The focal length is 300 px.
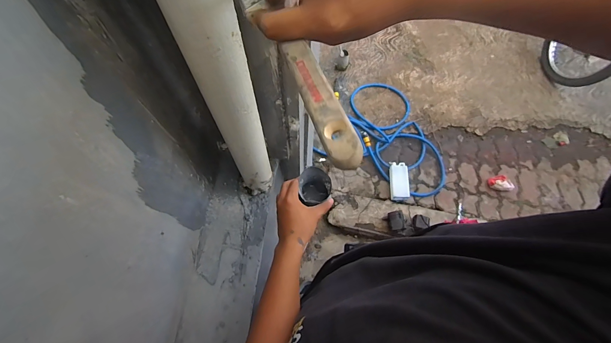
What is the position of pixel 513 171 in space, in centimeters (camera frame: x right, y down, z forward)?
(122.9, -0.1, 175.5)

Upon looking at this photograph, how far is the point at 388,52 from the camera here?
2096 mm

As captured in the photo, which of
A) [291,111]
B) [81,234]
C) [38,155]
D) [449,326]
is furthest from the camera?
[291,111]

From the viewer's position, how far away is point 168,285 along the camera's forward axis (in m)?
0.579

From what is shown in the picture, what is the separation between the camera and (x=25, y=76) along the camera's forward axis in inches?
10.11

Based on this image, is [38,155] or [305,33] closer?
[305,33]

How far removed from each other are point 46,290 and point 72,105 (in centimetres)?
18.9

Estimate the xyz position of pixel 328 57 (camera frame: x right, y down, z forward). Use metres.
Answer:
(0.157, -0.788, 2.053)

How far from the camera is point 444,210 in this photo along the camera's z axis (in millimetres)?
1642

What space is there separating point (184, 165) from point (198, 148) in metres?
0.067

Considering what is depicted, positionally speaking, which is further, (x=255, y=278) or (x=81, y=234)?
(x=255, y=278)

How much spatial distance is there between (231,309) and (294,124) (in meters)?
0.460

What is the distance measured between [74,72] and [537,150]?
2256 millimetres

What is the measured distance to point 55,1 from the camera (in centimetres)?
27.7

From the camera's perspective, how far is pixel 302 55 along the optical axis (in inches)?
8.16

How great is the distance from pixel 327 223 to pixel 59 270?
1.366 metres

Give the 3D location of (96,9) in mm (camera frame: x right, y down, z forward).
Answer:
(-229, -177, 325)

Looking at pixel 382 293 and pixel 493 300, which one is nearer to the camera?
pixel 493 300

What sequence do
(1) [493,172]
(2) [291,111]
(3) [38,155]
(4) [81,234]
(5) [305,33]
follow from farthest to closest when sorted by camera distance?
1. (1) [493,172]
2. (2) [291,111]
3. (4) [81,234]
4. (3) [38,155]
5. (5) [305,33]

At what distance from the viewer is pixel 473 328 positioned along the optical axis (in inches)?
9.14

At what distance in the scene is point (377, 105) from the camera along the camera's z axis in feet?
6.325

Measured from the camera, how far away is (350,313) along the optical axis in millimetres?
309

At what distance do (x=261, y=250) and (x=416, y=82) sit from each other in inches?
67.19
